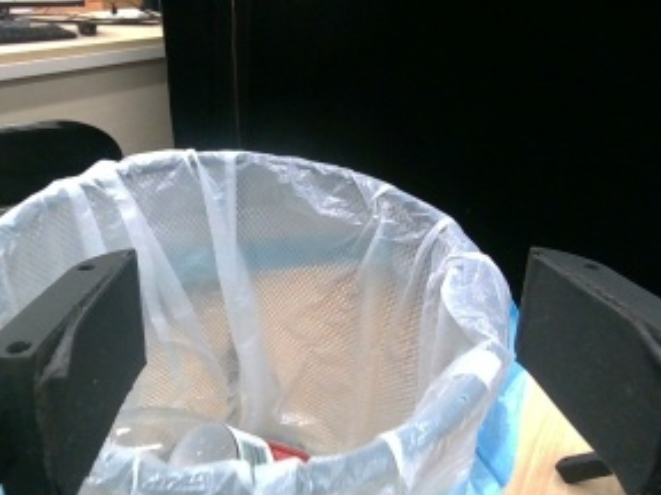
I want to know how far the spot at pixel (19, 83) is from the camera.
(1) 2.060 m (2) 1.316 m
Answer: 2
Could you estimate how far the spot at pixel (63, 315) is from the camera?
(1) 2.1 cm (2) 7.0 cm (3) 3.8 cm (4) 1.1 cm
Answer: 2
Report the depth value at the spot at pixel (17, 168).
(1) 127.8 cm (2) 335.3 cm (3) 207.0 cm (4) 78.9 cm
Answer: 4
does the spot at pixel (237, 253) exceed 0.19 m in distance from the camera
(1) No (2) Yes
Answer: 2
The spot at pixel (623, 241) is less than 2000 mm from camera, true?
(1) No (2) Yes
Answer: 2
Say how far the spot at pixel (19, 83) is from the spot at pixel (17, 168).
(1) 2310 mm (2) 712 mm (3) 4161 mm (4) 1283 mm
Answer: 2
